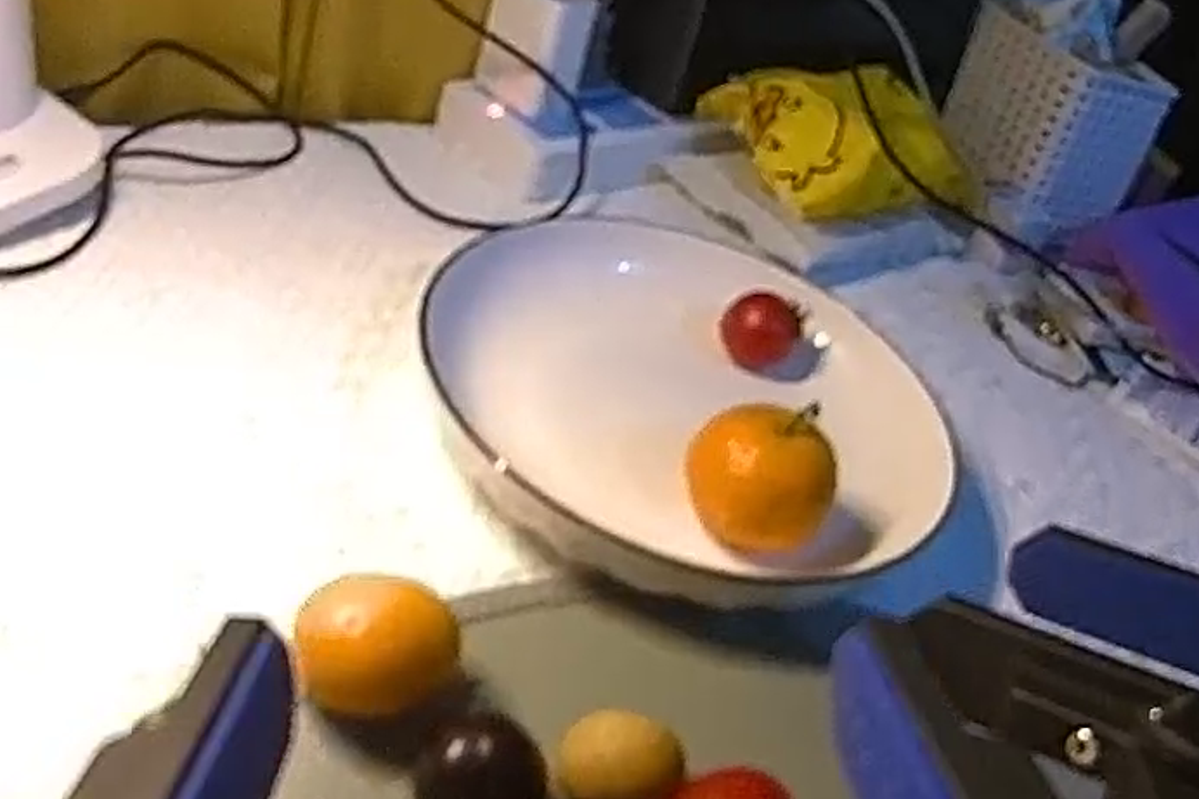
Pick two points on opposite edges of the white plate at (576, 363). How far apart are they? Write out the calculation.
Actual span ≈ 17.3 cm
Opposite edges: (421, 341), (954, 495)
Span in the image = √((954 - 421)² + (495 - 341)²) = 555 px
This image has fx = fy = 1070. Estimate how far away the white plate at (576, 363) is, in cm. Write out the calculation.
Distance from the camera = focal length × actual span / span in the image = 1070 × 17.3 / 555 = 33.4 cm
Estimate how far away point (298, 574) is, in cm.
26.1
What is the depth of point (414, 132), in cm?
48.2
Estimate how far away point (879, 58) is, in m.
0.563
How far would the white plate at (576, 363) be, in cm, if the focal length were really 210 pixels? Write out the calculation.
Distance from the camera = focal length × actual span / span in the image = 210 × 17.3 / 555 = 6.5 cm
